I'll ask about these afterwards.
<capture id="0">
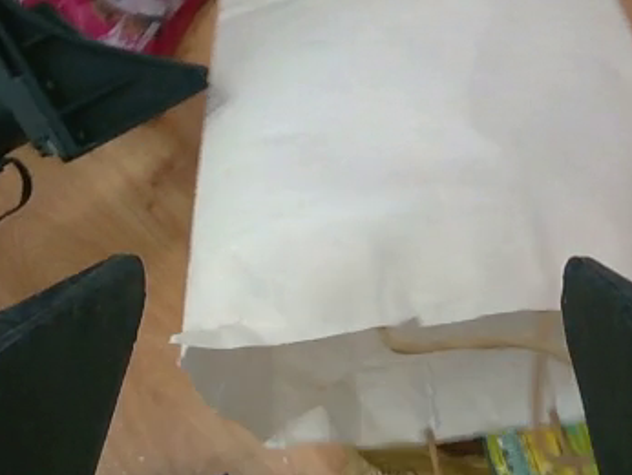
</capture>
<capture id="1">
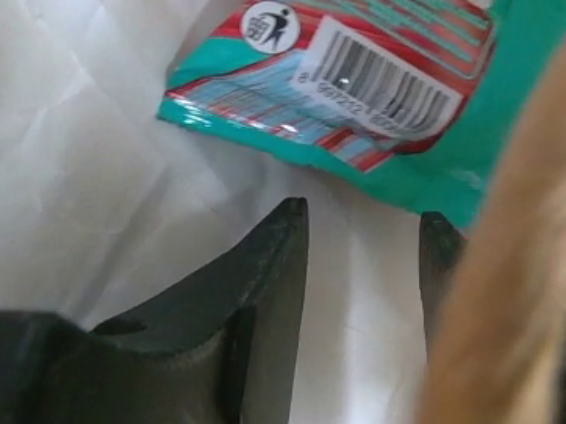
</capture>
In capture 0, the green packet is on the right.
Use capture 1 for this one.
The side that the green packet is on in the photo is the right.
